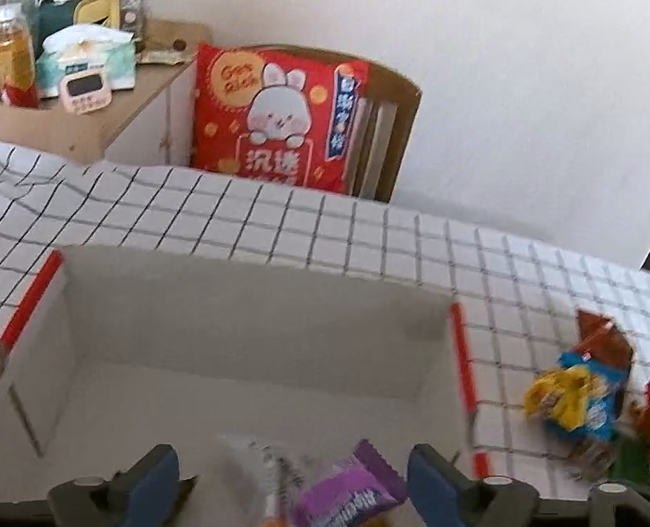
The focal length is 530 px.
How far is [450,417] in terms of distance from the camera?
0.305m

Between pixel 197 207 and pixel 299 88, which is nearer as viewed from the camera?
pixel 197 207

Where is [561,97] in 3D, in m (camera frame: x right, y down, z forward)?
(0.558, -0.405, 1.123)

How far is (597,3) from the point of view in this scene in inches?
38.36

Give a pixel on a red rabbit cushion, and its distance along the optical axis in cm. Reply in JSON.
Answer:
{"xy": [279, 118], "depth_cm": 104.2}

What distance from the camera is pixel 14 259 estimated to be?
1.527ft

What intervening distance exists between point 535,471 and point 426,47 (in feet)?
3.191

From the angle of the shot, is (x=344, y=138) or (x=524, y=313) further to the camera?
(x=344, y=138)

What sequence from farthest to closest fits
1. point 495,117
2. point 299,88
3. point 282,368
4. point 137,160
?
1. point 495,117
2. point 299,88
3. point 137,160
4. point 282,368

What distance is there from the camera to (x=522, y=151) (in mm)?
1216

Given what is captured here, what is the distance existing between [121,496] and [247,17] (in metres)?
1.158

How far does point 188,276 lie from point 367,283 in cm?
11.8

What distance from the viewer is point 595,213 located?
129.1cm

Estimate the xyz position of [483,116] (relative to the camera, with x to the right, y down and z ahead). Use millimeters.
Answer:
(374, -352, 1176)

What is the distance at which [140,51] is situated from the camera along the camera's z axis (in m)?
0.953

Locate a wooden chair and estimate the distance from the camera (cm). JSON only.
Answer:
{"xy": [395, 132], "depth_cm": 112.9}

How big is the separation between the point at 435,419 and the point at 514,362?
0.158 m

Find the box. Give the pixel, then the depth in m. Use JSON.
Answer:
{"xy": [244, 318], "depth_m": 0.361}

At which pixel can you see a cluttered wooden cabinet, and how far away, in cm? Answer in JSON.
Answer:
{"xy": [47, 118], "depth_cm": 59.4}

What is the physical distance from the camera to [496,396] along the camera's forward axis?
42.5 centimetres

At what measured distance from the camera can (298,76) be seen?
102.9cm
